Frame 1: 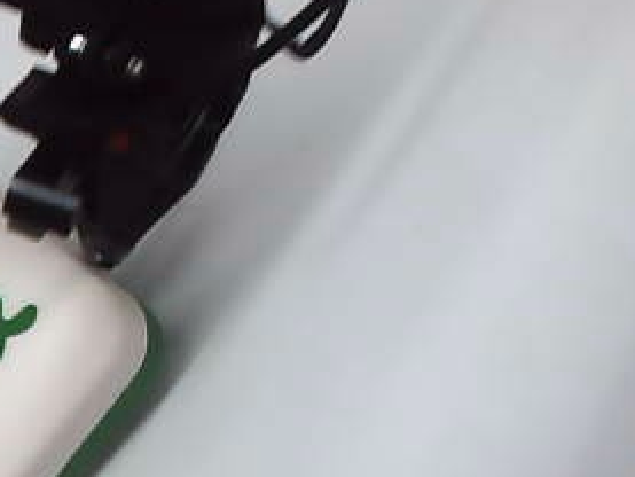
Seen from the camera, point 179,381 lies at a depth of 390 millimetres.
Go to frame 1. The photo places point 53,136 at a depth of 276 millimetres.
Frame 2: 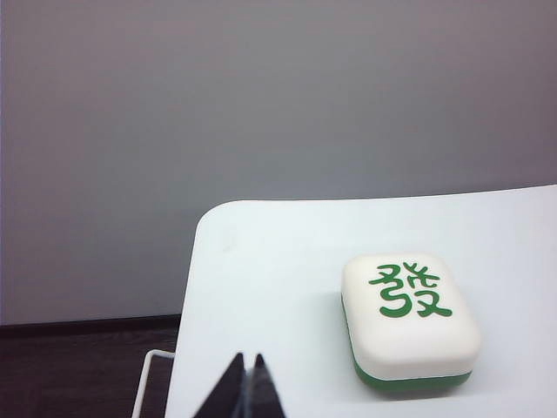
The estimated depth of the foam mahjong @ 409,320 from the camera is 264 millimetres.
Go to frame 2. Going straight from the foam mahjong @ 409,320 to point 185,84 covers 602 millimetres.
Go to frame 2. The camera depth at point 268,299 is 366 millimetres.
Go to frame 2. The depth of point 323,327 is 338 millimetres.
